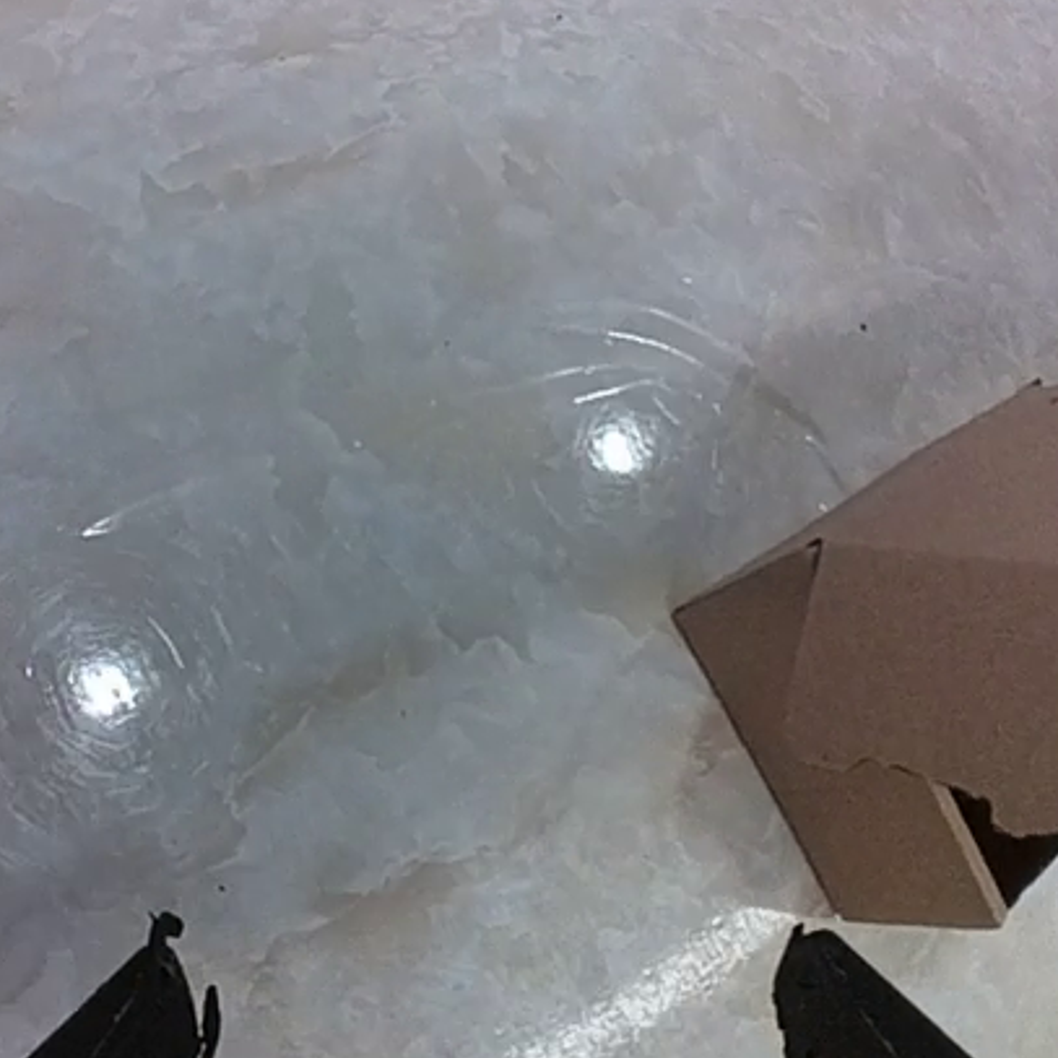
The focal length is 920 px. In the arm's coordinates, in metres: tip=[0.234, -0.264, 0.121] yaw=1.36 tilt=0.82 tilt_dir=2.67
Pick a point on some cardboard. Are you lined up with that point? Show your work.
Cardboard: pixel (955, 664)
Spot straight below the gripper: (357, 914)
Offset right in the image ~ 0.085 m
Offset up in the image ~ 0.040 m
Image right, in the arm's axes = (cos(yaw), sin(yaw)) = (cos(1.36), sin(1.36)) = (0.209, 0.978)
Image up, in the arm's axes = (-sin(yaw), cos(yaw)) = (-0.978, 0.209)
Move = offset right * image right + offset up * image up = 0.085 * (0.209, 0.978) + 0.040 * (-0.978, 0.209) = (-0.021, 0.091) m
Goal = tip + move = (0.234, -0.264) + (-0.021, 0.091) = (0.213, -0.173) m
Distance to move = sqrt((-0.021)**2 + 0.091**2) = 0.093 m
Lined up (within 0.02 m)? 0.093 >= 0.02, so no
